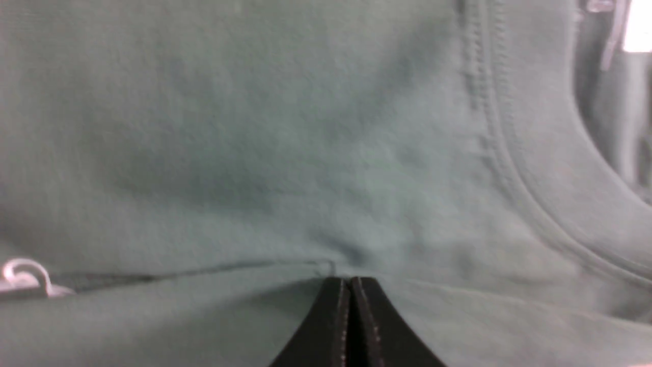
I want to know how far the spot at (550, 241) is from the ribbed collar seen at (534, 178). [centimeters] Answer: approx. 2.3 centimeters
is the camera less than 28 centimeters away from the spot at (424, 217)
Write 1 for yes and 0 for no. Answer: 1
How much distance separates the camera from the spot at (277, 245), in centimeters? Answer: approx. 12.4 centimeters
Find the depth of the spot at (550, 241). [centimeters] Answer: approx. 14.5 centimeters
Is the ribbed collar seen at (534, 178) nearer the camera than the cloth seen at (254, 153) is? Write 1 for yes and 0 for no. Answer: 0
